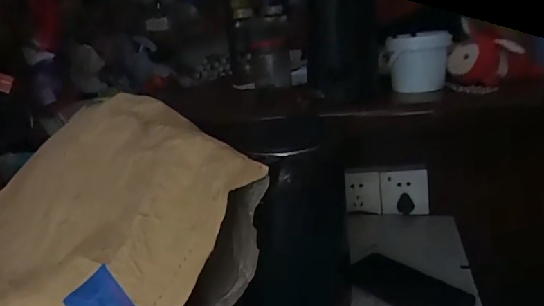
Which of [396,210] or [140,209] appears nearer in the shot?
[140,209]

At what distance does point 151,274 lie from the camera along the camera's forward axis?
0.42 m

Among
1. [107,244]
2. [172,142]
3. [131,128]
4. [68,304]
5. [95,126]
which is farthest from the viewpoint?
[95,126]

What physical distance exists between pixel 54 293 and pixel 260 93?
2.197ft

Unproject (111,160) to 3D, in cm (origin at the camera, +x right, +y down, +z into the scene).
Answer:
(-22.1, 1.1, 59.2)

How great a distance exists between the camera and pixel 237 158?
17.29 inches

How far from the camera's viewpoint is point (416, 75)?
782mm

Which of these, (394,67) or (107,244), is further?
(394,67)

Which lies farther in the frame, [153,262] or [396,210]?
[396,210]

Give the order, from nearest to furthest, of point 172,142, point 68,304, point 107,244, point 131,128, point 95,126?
point 68,304
point 107,244
point 172,142
point 131,128
point 95,126

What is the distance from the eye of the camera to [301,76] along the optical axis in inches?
46.79

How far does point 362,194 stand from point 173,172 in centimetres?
44.5

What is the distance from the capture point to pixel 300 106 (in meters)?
0.78

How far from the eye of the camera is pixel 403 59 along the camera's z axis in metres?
0.76

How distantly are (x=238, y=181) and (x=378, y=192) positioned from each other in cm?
47.0

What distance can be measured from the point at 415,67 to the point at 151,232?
21.70 inches

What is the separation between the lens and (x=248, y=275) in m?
0.48

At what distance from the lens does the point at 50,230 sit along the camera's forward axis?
585mm

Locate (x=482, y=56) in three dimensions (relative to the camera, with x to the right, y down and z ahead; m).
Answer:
(0.375, -0.172, 0.769)

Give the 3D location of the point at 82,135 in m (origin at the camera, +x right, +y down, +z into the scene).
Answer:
(-0.339, -0.032, 0.773)

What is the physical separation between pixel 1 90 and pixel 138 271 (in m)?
2.29

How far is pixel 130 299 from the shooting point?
0.41 meters

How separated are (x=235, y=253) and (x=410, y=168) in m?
0.44
